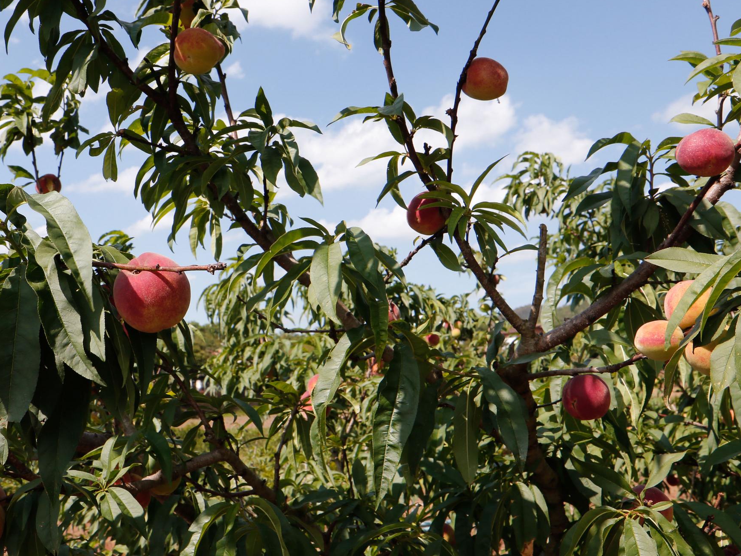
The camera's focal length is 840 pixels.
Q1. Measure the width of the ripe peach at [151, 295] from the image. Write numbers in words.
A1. Seven centimetres

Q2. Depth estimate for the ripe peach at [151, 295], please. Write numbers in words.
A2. Eighty centimetres

